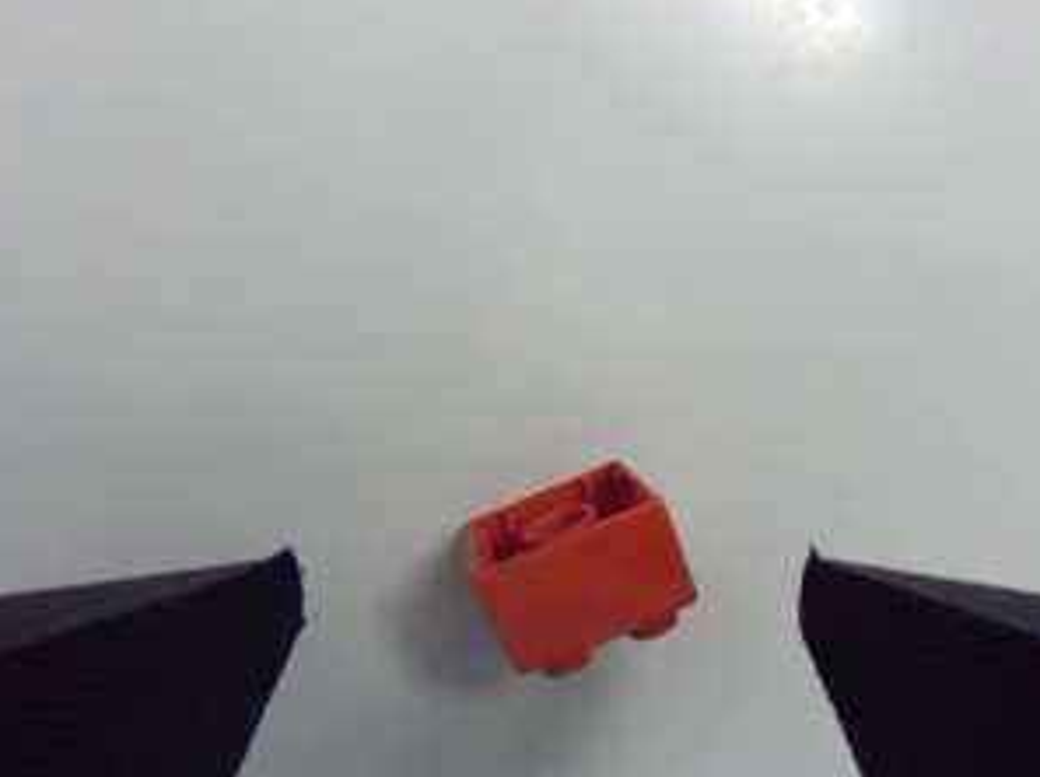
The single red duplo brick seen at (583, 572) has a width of 3.2 cm.
